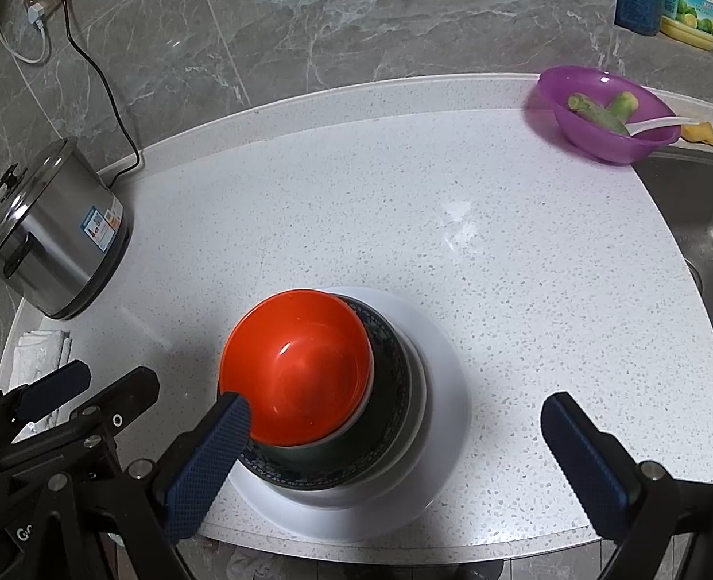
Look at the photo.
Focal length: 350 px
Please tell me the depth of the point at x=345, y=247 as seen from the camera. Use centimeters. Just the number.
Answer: 39
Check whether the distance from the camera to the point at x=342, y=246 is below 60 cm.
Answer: yes
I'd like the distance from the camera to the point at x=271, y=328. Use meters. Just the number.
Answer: 0.26
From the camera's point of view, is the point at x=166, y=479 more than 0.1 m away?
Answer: no
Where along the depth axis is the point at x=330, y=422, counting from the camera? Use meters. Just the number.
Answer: 0.21
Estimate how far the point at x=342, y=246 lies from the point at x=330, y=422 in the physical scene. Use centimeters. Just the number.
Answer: 22
